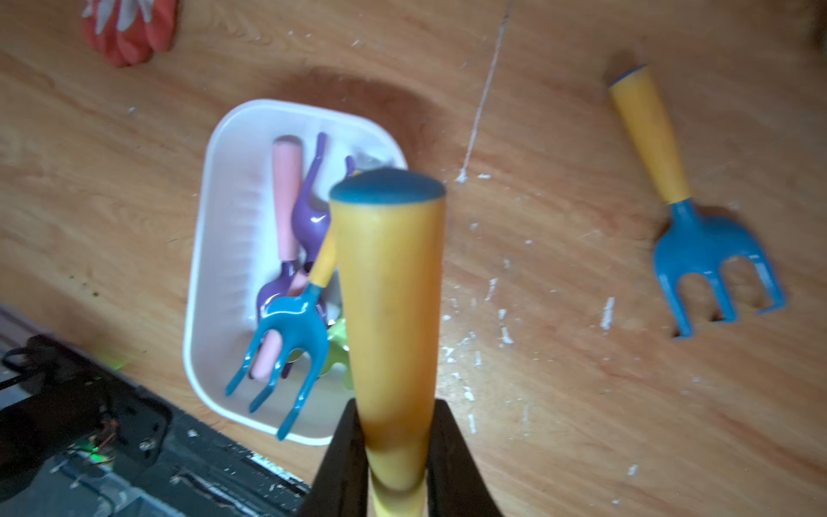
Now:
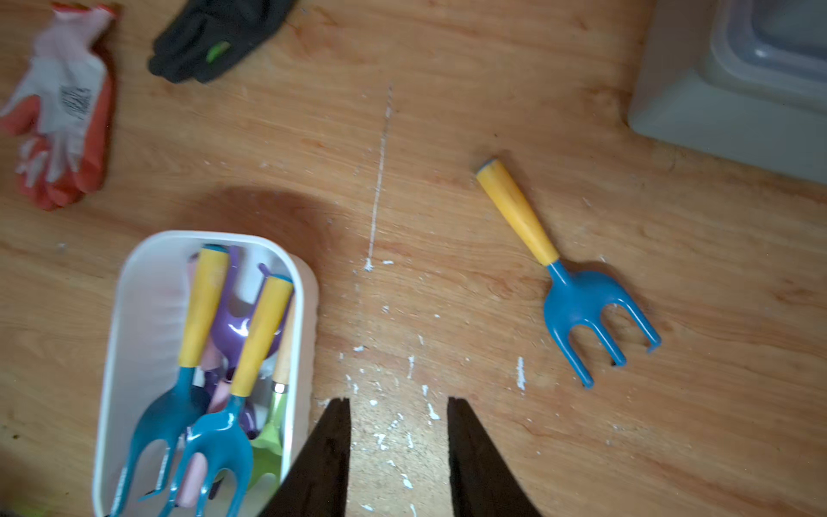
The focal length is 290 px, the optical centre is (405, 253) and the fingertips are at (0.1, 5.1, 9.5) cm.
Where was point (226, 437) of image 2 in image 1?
[301, 321]
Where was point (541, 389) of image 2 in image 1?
[625, 332]
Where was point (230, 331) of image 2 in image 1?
[309, 224]
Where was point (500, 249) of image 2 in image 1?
[615, 179]
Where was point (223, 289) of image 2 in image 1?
[301, 181]
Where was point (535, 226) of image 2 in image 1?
[672, 156]
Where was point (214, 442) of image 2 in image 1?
[289, 323]
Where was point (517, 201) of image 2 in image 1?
[657, 124]
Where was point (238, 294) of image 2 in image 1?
[315, 190]
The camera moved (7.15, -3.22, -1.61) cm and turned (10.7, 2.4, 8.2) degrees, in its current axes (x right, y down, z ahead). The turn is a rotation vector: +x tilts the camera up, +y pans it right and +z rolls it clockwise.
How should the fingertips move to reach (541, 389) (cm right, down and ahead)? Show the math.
In image 1: (625, 332)
Lens distortion: small
With the camera's turn undone = (625, 332) rotated by (-10.7, -2.4, -8.2) degrees = (632, 357)
Disparity in x = 632 - 541 = 91 px
Pixels from centre = 632 - 405 = 227 px
Depth = (focal length · move right - pixels from centre · move ahead) / disparity = (290 · 7.15 - 227 · (-1.61)) / 91 = (2073.5 - (-365.47)) / 91 = 2438.97 / 91 = 26.8 cm
Right of the camera ≈ 12.6 cm
Down from the camera ≈ 11.7 cm
From the fingertips = (right, down, depth) - fingertips = (12.6, 11.7, 26.8) - (0.1, 5.1, 9.5) = (12.5, 6.6, 17.3) cm
If I closed now, would that point be between the fingertips? no
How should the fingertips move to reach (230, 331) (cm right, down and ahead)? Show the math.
In image 1: (309, 224)
Lens distortion: small
With the camera's turn undone = (309, 224) rotated by (-10.7, -2.4, -8.2) degrees = (296, 293)
Disparity in x = 296 - 230 = 66 px
Pixels from centre = 296 - 405 = -109 px
Depth = (focal length · move right - pixels from centre · move ahead) / disparity = (290 · 7.15 - (-109) · (-1.61)) / 66 = (2073.5 - 175.49) / 66 = 1898.01 / 66 = 28.8 cm
Right of the camera ≈ -17.4 cm
Down from the camera ≈ 7.3 cm
From the fingertips = (right, down, depth) - fingertips = (-17.4, 7.3, 28.8) - (0.1, 5.1, 9.5) = (-17.5, 2.2, 19.3) cm
If I closed now, would that point be between the fingertips? no
